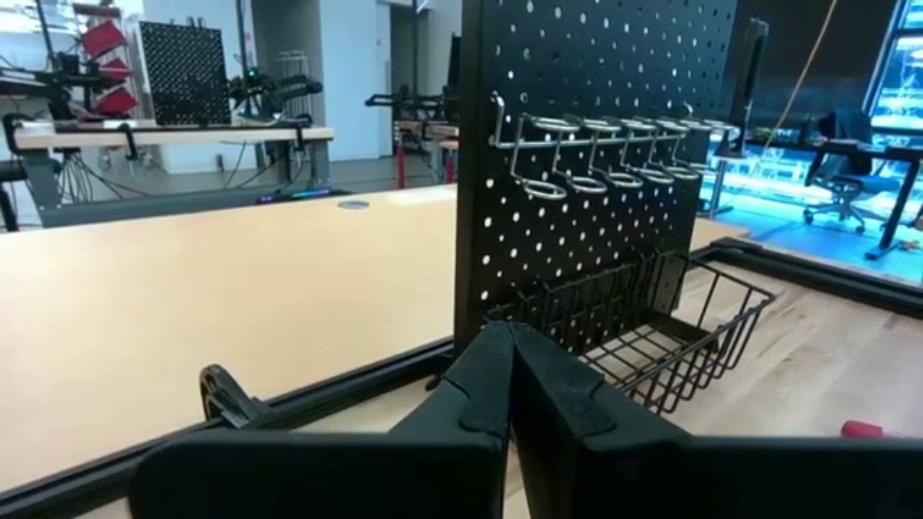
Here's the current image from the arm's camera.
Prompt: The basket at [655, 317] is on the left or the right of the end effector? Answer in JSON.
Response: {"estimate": "right"}

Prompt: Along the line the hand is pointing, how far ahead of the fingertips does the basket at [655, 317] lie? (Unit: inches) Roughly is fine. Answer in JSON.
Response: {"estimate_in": 12}

